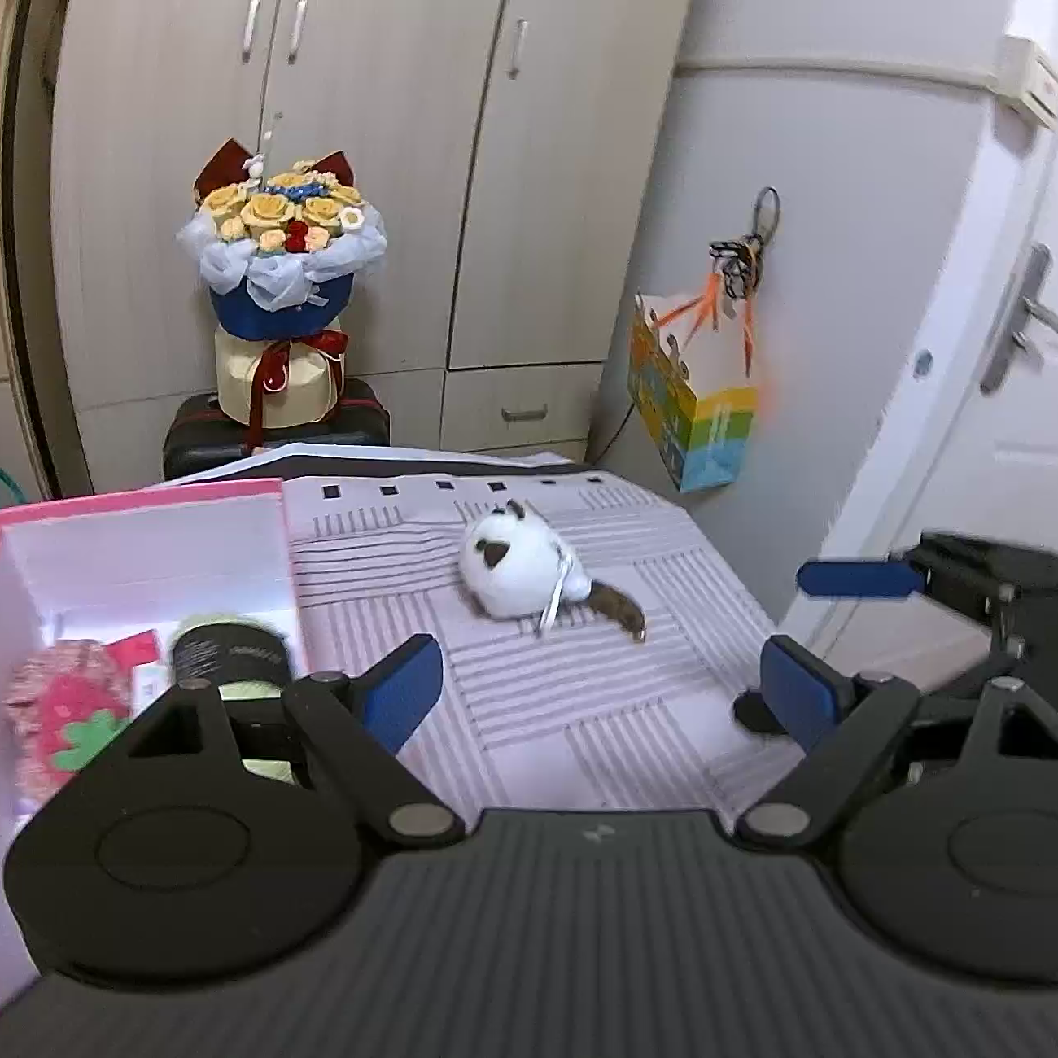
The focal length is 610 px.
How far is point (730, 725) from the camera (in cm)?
39.4
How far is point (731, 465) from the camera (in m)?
0.901
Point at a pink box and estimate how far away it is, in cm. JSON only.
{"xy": [111, 567], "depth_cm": 28.6}
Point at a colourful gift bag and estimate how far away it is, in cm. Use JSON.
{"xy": [690, 354], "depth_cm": 79.9}
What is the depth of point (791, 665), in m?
0.123
